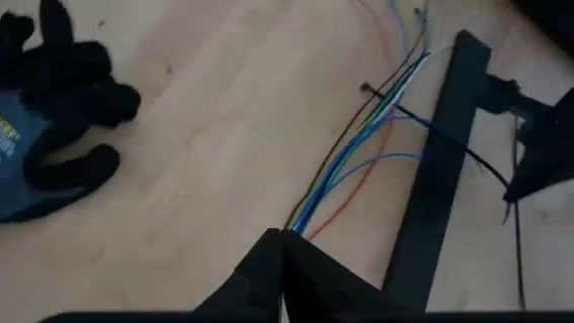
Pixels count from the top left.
How far to go forward till I'm level with the glove at column 45, row 92?
[1] 0.261 meters
[2] 1.001 meters
[3] 0.511 meters
[4] 0.133 meters
[4]

To aim at the glove at column 45, row 92, where should the TCP go, across and up or down?
[1] 0.153 meters to the left, 0.039 meters down
[2] 0.153 meters to the left, 0.039 meters up
[3] 0.153 meters to the right, 0.039 meters down
[4] 0.153 meters to the right, 0.039 meters up
[2]

Find: distance between gripper tips and the wide black bar at column 423, row 230.
[1] 0.296 meters
[2] 0.147 meters
[1]

